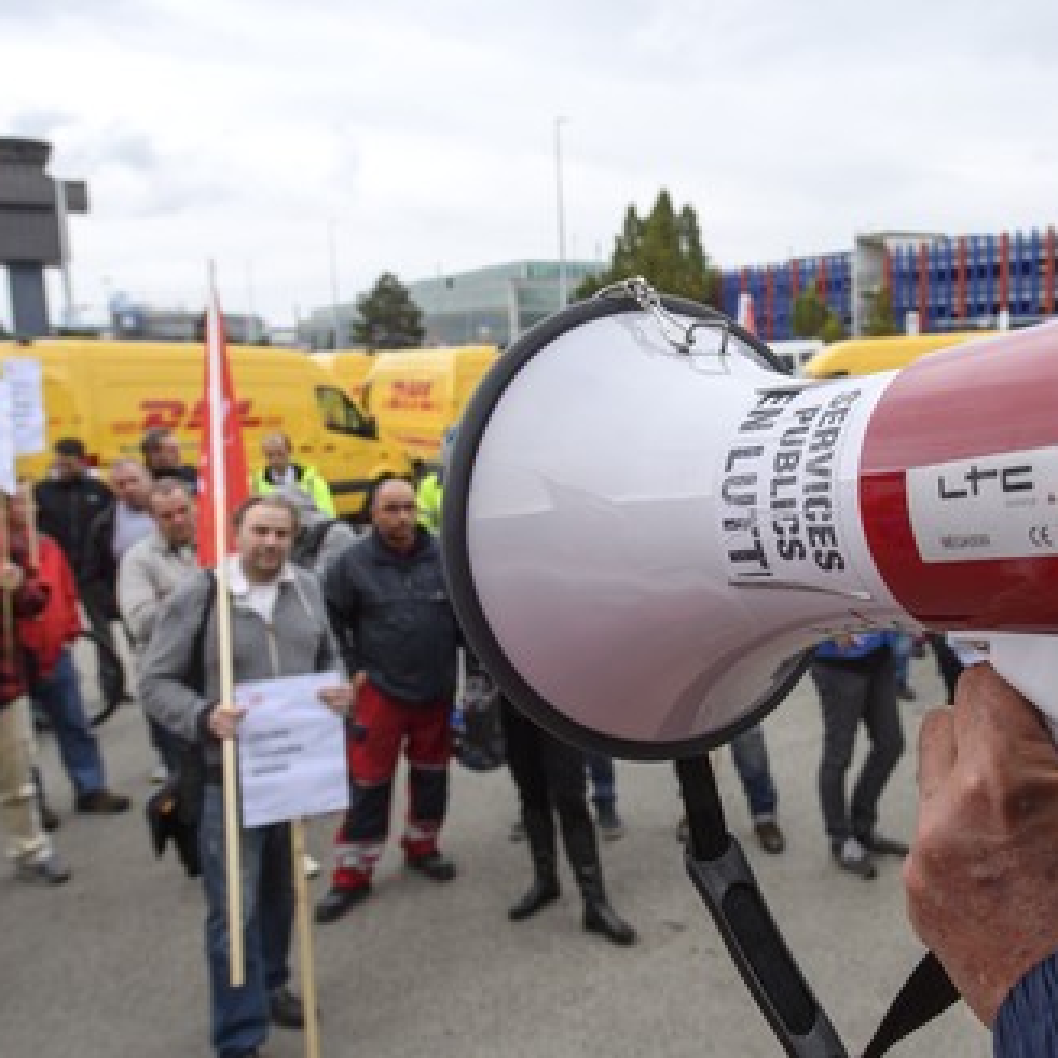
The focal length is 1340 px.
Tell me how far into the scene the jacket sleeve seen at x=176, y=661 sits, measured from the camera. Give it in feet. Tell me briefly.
It's 15.1 feet away.
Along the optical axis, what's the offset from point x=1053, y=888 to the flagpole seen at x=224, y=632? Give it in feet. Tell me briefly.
8.8 feet behind.
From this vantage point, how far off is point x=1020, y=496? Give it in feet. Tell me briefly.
Estimated at 5.4 feet.
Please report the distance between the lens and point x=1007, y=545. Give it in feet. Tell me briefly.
5.4 feet or so.
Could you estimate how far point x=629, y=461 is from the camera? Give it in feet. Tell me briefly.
6.5 feet, roughly.
